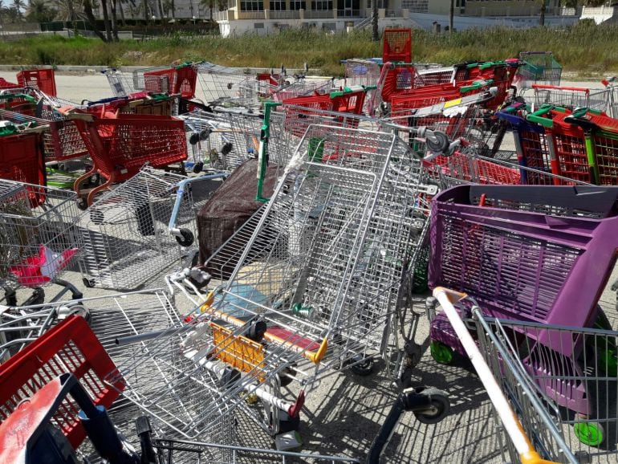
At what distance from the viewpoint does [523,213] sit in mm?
3080

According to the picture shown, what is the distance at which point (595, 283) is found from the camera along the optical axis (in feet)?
9.29

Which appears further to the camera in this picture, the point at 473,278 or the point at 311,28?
the point at 311,28

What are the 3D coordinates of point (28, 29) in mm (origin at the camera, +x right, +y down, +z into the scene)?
(-28603, -20665, 55250)

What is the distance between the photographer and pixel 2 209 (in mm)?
4156

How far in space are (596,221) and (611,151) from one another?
1.78 m

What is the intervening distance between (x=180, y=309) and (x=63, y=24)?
56.8 meters

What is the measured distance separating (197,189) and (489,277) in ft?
16.3

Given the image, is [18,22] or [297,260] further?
[18,22]

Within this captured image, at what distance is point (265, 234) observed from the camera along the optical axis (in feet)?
12.7

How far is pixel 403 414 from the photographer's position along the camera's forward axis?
3266 millimetres

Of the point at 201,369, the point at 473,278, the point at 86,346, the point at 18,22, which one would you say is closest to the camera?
the point at 86,346

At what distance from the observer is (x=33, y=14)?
72.9 meters

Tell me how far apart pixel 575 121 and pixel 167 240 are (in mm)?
3900

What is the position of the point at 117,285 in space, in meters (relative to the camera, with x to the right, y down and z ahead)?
(-1.73, 0.48, 4.90)

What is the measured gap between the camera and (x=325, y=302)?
3.60 metres

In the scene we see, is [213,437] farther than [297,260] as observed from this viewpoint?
No

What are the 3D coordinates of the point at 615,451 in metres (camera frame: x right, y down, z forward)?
(1.27, 0.91, 2.25)

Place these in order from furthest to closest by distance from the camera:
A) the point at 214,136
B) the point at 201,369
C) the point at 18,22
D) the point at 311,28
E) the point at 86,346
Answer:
the point at 18,22 > the point at 311,28 > the point at 214,136 > the point at 201,369 > the point at 86,346

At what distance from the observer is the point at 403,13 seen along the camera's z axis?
40.9m

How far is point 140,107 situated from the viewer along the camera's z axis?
313 inches

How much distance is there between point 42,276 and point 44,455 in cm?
295

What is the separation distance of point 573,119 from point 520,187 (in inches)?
45.6
